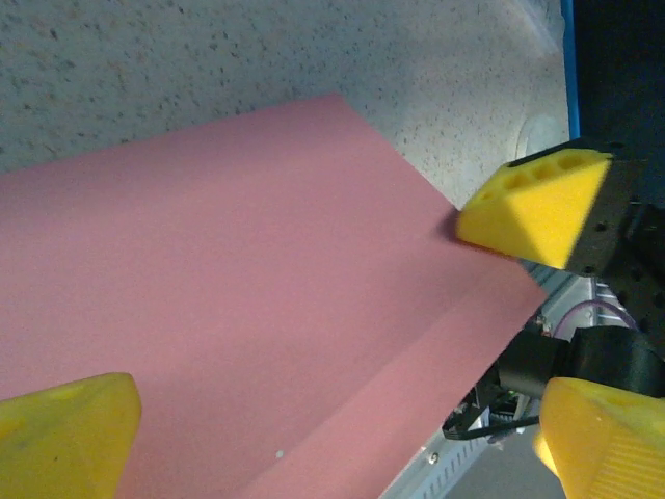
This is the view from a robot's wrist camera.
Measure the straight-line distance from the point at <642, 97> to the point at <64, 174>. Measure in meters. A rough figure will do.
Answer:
I get 0.64 meters.
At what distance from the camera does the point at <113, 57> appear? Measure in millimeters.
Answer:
181 millimeters or so.
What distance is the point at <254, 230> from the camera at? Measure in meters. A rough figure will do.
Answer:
0.16 meters, roughly.
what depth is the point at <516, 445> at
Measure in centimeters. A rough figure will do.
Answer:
Its depth is about 48 centimeters.
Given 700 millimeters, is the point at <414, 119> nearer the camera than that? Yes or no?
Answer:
Yes
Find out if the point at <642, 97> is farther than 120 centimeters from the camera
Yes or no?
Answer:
No
